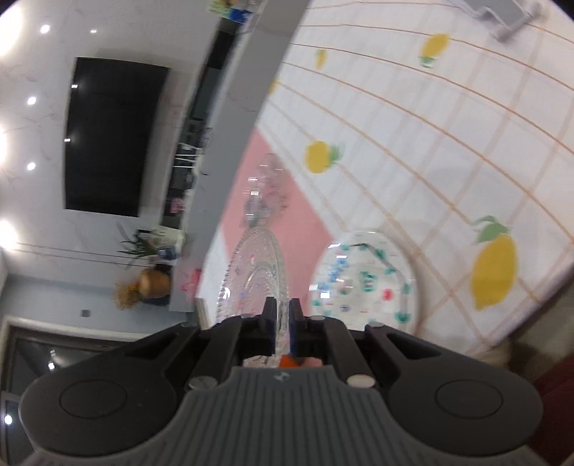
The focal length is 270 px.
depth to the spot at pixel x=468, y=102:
16 cm.
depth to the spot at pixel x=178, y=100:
156 cm.
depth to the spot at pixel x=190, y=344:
8 cm.
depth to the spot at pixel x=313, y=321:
10 cm.
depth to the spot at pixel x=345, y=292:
27 cm.
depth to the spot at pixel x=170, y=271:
252 cm.
